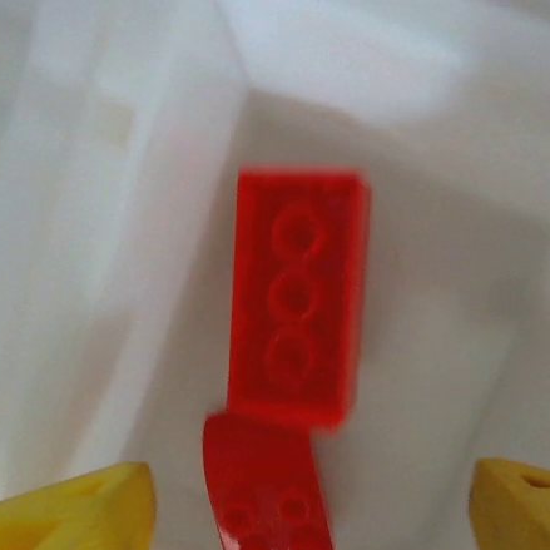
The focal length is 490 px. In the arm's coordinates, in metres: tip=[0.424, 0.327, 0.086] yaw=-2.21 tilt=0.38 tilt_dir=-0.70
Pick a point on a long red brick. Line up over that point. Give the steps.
Long red brick: at (296, 301)
Going straight down, the gripper lands at: (306, 398)
Gap right in the image ≈ -0.002 m
Gap up in the image ≈ 0.033 m
Image right, in the arm's axes = (cos(yaw), sin(yaw)) = (cos(-2.21), sin(-2.21)) = (-0.597, -0.803)
Image up, in the arm's axes = (-sin(yaw), cos(yaw)) = (0.803, -0.597)
Move = gap right × image right + gap up × image up = -0.002 × (-0.597, -0.803) + 0.033 × (0.803, -0.597) = (0.028, -0.018) m
Target = tip + move = (0.424, 0.327) + (0.028, -0.018) = (0.452, 0.309) m
Distance to move = √(0.028² + (-0.018)²) = 0.033 m
Lined up before the move (within 0.02 m)? 0.033 ≥ 0.02, so no
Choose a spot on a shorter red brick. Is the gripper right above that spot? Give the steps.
Shorter red brick: at (267, 520)
Going straight down, the gripper lands at: (306, 398)
Gap right in the image ≈ -0.012 m
Gap up in the image ≈ -0.030 m
Image right, in the arm's axes = (cos(yaw), sin(yaw)) = (cos(-2.21), sin(-2.21)) = (-0.597, -0.803)
Image up, in the arm's axes = (-sin(yaw), cos(yaw)) = (0.803, -0.597)
Move = gap right × image right + gap up × image up = -0.012 × (-0.597, -0.803) + (-0.030) × (0.803, -0.597) = (-0.017, 0.028) m
Target = tip + move = (0.424, 0.327) + (-0.017, 0.028) = (0.407, 0.355) m
Distance to move = √((-0.017)² + 0.028²) = 0.033 m
Lined up (within 0.02 m)? 0.033 ≥ 0.02, so no
